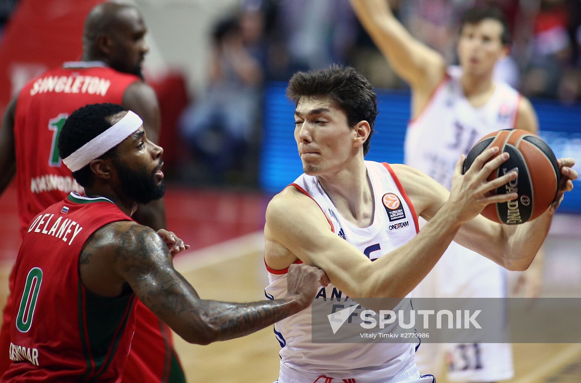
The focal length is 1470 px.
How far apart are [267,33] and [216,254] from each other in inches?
304

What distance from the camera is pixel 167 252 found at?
552cm

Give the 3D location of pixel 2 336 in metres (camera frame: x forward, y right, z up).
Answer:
(7.75, -1.52, -0.77)

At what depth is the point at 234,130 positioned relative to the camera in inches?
947

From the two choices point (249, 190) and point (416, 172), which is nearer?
point (416, 172)

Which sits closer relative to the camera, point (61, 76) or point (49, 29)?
point (61, 76)

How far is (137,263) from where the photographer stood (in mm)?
5371

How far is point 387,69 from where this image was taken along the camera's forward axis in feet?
74.3

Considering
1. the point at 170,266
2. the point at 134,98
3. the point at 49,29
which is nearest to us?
the point at 170,266

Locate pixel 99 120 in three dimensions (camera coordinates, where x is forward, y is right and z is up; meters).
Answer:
(5.89, -0.76, 0.29)

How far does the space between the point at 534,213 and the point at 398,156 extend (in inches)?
601

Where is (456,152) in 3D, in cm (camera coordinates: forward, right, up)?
(1059, 120, 28)

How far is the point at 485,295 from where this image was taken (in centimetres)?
993

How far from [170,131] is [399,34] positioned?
50.5 feet

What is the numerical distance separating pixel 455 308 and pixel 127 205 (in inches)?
172

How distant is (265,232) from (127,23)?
2557 mm

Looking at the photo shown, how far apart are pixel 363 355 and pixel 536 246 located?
2.91ft

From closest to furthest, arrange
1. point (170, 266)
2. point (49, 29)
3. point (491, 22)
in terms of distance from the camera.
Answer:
1. point (170, 266)
2. point (491, 22)
3. point (49, 29)

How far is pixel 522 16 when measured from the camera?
75.2 ft

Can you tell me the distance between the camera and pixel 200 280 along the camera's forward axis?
637 inches

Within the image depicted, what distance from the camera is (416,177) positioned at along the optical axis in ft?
22.7

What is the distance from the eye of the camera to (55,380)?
5.52 m

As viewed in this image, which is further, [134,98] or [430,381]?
[134,98]
